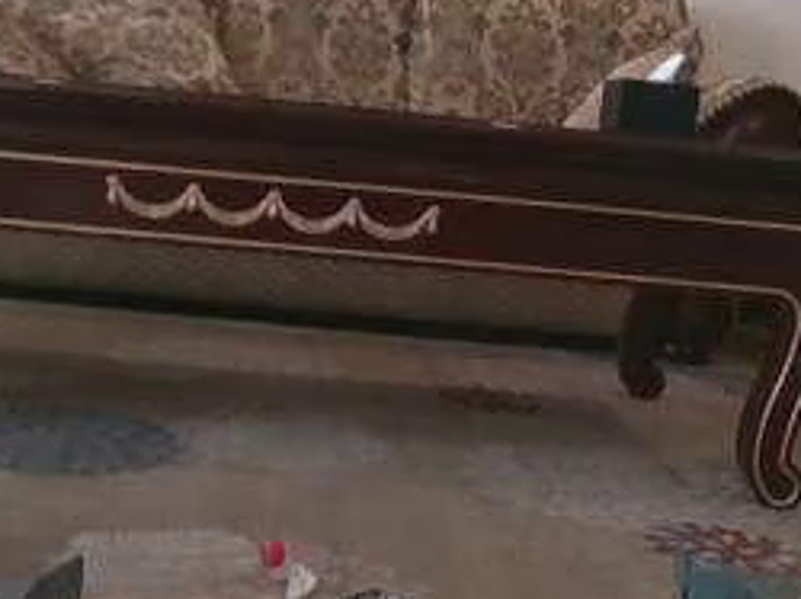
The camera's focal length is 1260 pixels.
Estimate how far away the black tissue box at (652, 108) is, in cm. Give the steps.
Physical span ≈ 14.1 cm
Edges: (600, 108), (696, 108)
Apparent span = 696 - 600 = 96 px
Depth = focal length * physical span / apparent span = 1260 * 14.1 / 96 = 185.1 cm
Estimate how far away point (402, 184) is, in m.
1.709
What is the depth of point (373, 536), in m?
1.516
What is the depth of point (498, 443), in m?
2.020
